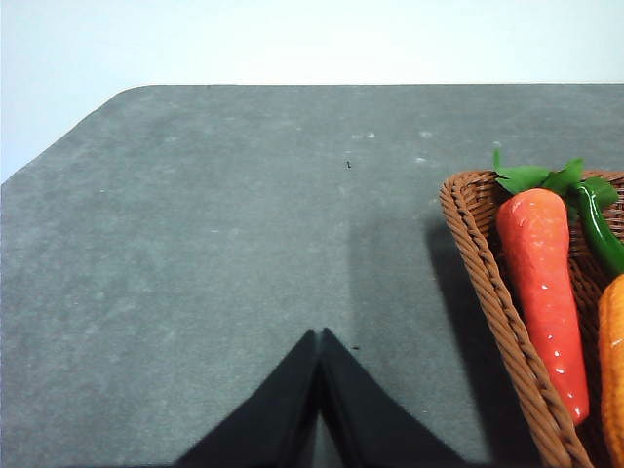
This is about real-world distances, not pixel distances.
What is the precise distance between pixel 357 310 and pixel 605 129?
449mm

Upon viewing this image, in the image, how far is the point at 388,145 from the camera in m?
0.52

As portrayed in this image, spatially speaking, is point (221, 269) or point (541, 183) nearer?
point (541, 183)

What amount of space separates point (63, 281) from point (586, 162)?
507 millimetres

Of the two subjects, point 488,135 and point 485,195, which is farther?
point 488,135

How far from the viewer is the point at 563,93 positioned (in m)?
0.67

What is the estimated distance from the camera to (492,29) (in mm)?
668

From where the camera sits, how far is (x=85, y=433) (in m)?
0.23

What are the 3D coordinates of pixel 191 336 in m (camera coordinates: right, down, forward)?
(-0.084, 0.065, 0.280)

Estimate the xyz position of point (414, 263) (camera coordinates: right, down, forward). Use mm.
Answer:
(69, 23, 339)

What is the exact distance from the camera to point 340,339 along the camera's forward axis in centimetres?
27.7

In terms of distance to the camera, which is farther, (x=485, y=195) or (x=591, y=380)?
(x=485, y=195)

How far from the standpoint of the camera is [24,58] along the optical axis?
0.69m

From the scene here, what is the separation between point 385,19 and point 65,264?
0.55 m

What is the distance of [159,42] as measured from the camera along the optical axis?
682mm

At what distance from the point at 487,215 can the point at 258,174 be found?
241mm

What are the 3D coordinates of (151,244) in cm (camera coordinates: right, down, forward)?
(-14.1, 0.9, 36.1)

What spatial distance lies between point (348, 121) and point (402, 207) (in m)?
0.22

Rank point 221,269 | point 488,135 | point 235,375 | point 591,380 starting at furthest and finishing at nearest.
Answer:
point 488,135 → point 221,269 → point 235,375 → point 591,380

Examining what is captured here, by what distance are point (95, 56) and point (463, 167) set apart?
23.22 inches

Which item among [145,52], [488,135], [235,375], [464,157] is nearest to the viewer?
[235,375]

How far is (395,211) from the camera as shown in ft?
1.32

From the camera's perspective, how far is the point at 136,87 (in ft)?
2.36
